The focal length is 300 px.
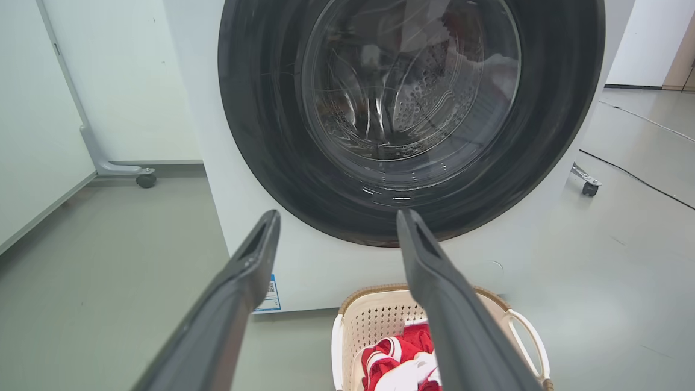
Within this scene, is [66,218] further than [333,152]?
Yes

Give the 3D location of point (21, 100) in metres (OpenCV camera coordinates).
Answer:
(-0.948, -0.279, 0.783)

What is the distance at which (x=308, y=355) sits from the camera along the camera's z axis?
1.881ft

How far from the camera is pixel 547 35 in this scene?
1.259ft

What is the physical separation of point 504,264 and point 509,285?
0.267ft

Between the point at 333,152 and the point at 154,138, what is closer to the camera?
the point at 333,152

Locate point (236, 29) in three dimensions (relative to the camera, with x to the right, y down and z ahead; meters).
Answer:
(-0.128, -0.194, 0.341)

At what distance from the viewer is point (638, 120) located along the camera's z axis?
175.8cm

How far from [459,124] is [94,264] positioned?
3.175 feet

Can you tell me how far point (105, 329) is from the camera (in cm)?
59.3

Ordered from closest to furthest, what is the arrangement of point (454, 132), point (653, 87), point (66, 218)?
1. point (454, 132)
2. point (66, 218)
3. point (653, 87)

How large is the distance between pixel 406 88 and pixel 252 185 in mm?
291

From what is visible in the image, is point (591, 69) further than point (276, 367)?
No

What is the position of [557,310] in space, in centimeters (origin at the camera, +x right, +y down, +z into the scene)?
(50.8, 27.8, 69.0)

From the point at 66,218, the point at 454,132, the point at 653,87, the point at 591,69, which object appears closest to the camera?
the point at 591,69

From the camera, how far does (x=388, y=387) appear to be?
41.8 centimetres

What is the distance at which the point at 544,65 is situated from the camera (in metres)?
0.406

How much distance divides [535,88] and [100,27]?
48.51 inches

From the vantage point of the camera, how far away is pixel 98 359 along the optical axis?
535 millimetres

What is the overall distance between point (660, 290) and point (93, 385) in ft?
4.442

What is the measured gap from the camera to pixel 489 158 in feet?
1.580

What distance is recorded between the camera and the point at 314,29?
364 mm

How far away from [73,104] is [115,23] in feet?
1.113
